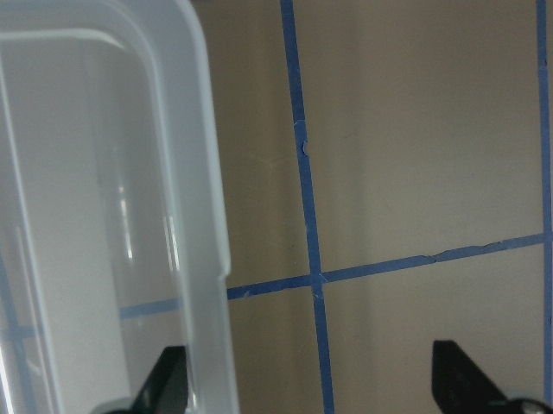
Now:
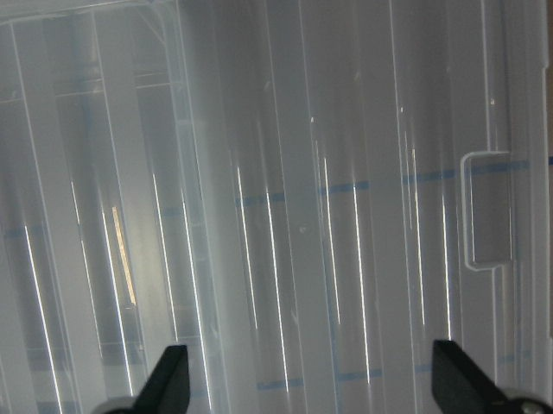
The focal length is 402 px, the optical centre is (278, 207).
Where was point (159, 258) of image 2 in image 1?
out of view
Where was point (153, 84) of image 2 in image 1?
out of view
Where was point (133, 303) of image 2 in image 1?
out of view
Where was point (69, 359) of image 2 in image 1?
out of view
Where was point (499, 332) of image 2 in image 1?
out of view
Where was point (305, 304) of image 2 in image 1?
out of view
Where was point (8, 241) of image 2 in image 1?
out of view
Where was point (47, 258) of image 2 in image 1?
out of view
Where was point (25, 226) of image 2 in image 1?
out of view
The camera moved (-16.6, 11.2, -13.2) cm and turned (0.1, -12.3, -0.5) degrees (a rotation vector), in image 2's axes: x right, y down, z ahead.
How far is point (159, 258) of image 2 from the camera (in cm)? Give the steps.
Same point in image 1: out of view, so can't triangulate
Depth ≈ 48.9 cm
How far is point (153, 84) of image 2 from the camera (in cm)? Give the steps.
Same point in image 1: out of view, so can't triangulate
Depth ≈ 45.9 cm
